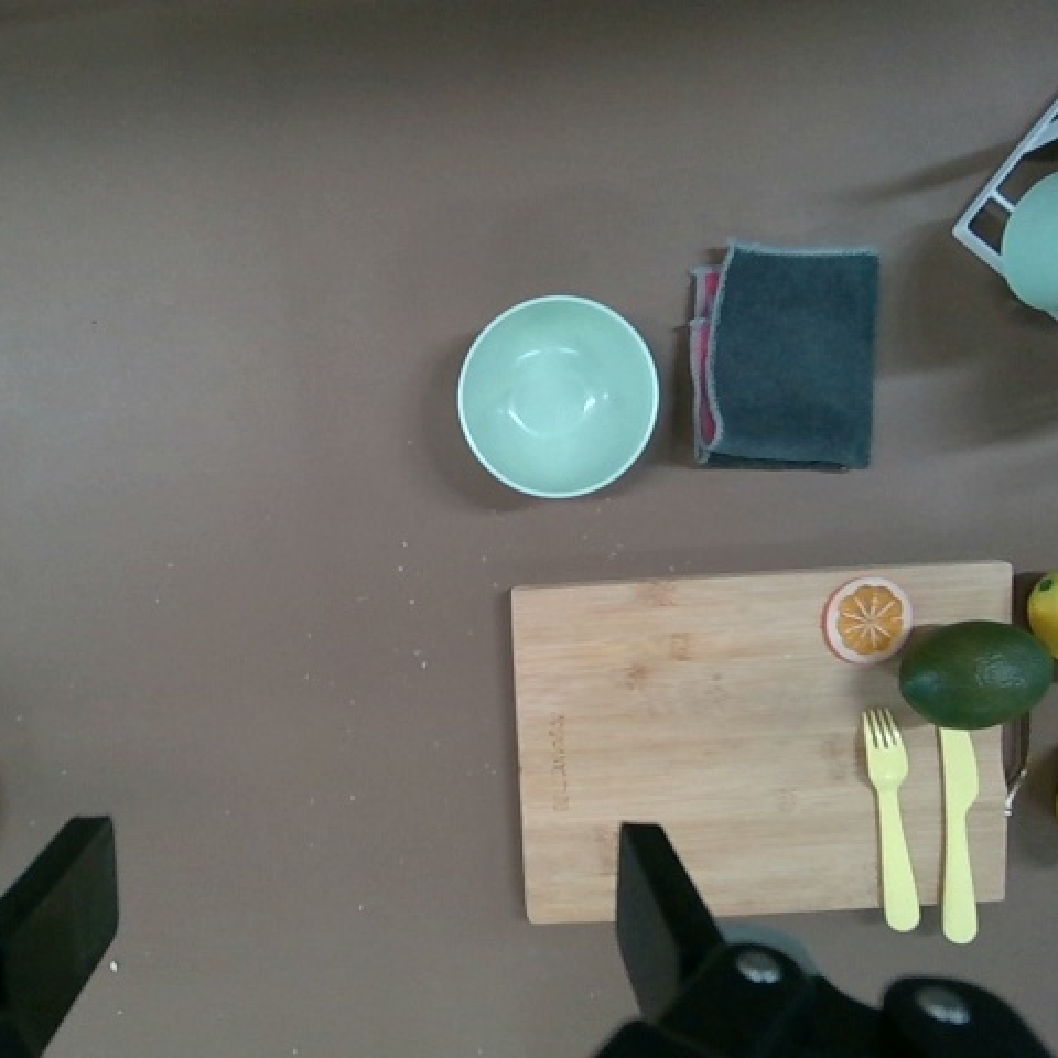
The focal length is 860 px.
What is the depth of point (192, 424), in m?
0.574
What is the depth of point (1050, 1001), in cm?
60.2
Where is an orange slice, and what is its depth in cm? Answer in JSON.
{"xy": [869, 620], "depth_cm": 55.8}
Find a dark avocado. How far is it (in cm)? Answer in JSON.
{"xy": [975, 675], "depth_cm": 50.7}
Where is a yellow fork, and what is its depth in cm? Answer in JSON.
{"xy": [891, 812], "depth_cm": 57.3}
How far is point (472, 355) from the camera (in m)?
0.524
